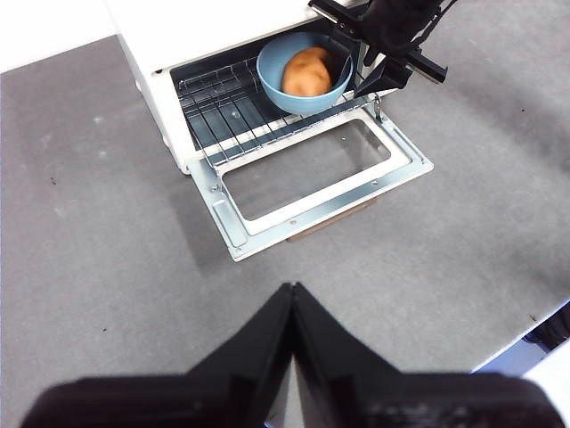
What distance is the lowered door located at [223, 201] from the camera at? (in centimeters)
Around 50.9cm.
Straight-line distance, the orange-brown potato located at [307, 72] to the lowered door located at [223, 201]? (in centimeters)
That's roughly 19.2cm.
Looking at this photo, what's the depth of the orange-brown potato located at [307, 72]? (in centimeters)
About 50.6cm from the camera.
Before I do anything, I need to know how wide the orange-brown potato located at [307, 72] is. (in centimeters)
Roughly 5.7cm.
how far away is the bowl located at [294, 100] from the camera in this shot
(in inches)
It's about 19.6in away.
